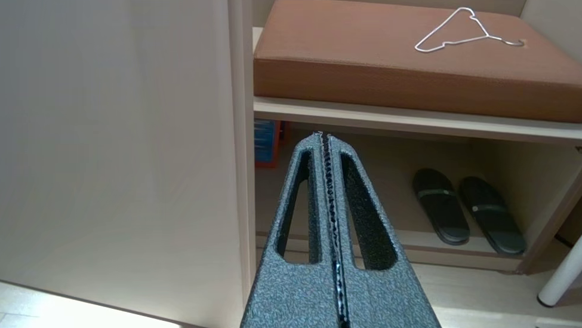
Question: Checking: how far is point (x=318, y=11) from my camera right now?
(a) 1.40 m (b) 1.00 m
Answer: (b)

Question: Which of point (x=181, y=111) and point (x=454, y=40) is at the front, depth-wise?
(a) point (x=454, y=40) (b) point (x=181, y=111)
Answer: (b)

Question: Estimate the distance from the camera to point (x=365, y=110).
(a) 1.53 m (b) 5.61 m (c) 0.80 m (d) 2.93 m
Answer: (c)

Question: nearer the camera? point (x=159, y=6) or point (x=286, y=76)
(a) point (x=286, y=76) (b) point (x=159, y=6)
Answer: (b)

Question: distance between point (x=365, y=110) and point (x=159, y=6)?
(a) 0.48 m (b) 0.87 m
Answer: (a)

Question: What's the camera's distance to point (x=226, y=63)?
(a) 0.45 m (b) 0.65 m
Answer: (a)

